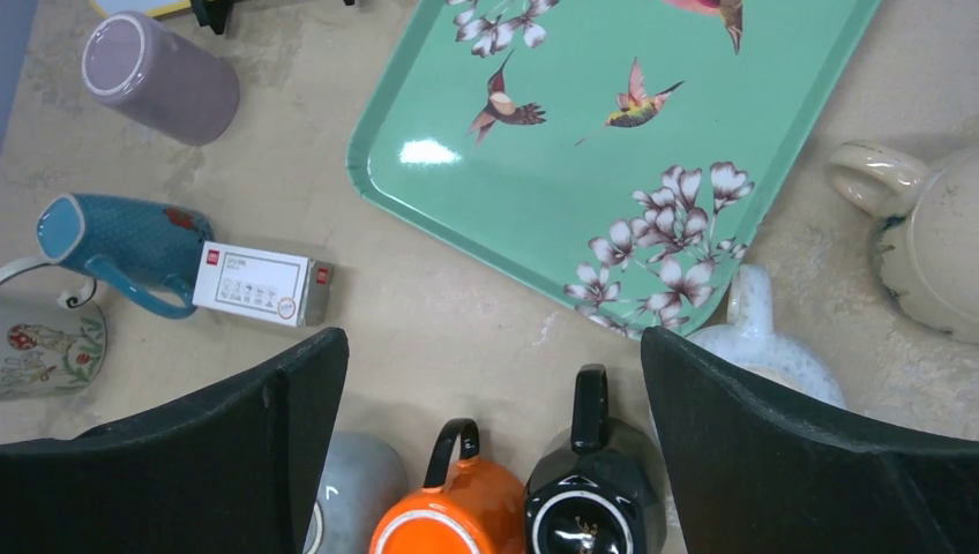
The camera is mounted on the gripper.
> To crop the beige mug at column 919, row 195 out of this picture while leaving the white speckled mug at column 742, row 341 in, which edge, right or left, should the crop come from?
right
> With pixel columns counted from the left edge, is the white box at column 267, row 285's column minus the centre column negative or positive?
negative
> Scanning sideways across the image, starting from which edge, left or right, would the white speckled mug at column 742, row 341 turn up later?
left
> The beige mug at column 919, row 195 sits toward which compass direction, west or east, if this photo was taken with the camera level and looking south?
west
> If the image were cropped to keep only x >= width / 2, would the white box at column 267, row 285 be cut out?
yes
